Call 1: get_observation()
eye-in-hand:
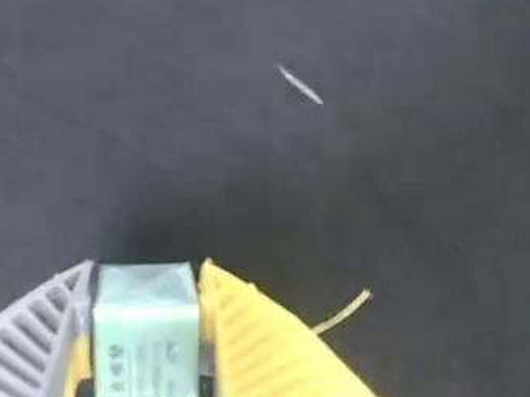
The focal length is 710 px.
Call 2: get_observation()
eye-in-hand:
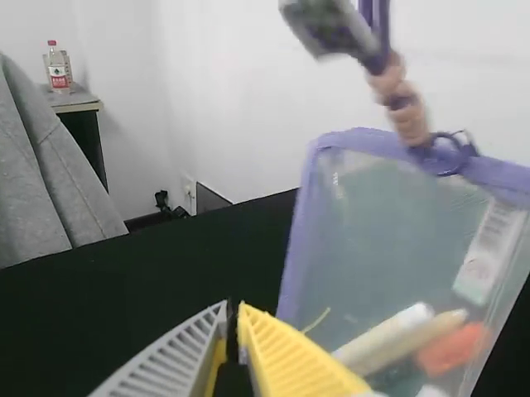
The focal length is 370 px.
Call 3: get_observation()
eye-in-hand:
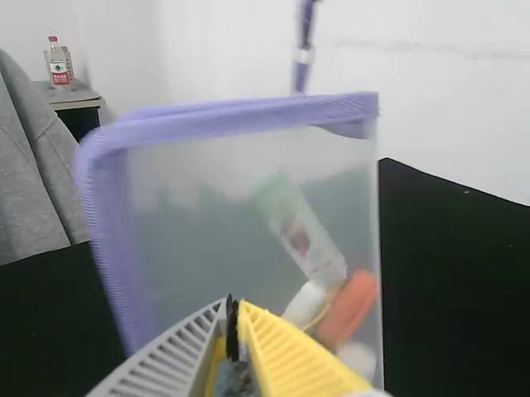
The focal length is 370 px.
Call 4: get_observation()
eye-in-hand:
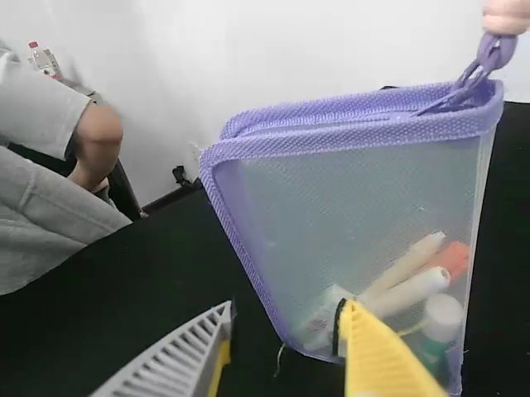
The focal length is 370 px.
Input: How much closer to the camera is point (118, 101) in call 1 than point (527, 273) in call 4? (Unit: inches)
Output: 5.8 in
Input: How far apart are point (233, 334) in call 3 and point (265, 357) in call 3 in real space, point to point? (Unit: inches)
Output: about 0.8 in
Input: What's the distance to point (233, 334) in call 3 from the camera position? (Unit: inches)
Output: about 4.4 in
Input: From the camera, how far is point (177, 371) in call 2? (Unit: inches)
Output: about 3.3 in
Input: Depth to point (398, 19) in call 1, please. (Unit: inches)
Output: about 6.4 in
